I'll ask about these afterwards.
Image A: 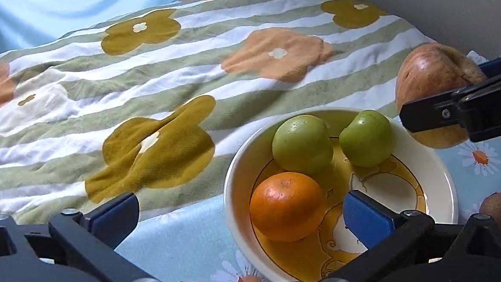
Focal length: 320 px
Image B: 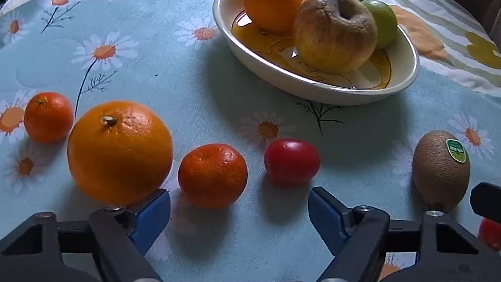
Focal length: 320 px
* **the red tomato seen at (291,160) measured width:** 3.4 cm
